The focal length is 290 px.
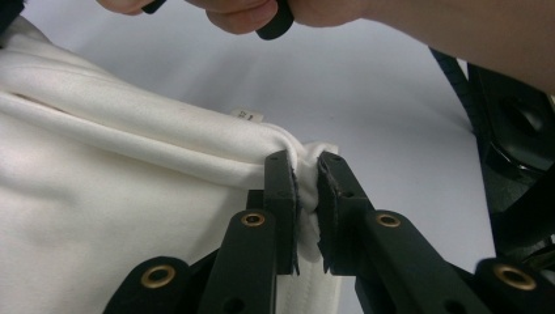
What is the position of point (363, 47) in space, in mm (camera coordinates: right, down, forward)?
(84, -107, 278)

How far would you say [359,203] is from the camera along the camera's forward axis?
0.241 feet

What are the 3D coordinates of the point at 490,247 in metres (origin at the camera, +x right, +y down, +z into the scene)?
(0.138, 0.059, 0.183)

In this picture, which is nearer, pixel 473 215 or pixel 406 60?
pixel 473 215

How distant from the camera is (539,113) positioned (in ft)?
2.157

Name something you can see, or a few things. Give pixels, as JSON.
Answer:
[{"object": "white cloth", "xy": [131, 177]}]

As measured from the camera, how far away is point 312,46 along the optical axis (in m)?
0.265

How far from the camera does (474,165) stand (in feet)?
0.719

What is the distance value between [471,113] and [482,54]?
94 mm

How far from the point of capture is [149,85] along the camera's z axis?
0.203 m

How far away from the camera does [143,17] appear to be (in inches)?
9.60

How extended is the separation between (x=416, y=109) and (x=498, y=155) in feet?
1.682

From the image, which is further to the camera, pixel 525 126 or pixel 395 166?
pixel 525 126

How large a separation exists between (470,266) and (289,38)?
0.228 meters

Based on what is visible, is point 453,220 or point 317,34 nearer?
point 453,220

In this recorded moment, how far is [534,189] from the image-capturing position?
0.345 m

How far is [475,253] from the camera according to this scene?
7.04 inches

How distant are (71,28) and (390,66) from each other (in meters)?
0.277
